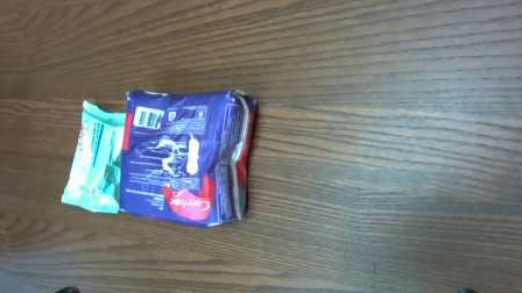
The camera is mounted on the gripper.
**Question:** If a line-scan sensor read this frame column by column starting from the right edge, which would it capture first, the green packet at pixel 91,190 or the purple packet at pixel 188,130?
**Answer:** The purple packet.

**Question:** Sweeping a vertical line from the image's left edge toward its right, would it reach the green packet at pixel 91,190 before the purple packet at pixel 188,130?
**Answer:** Yes.

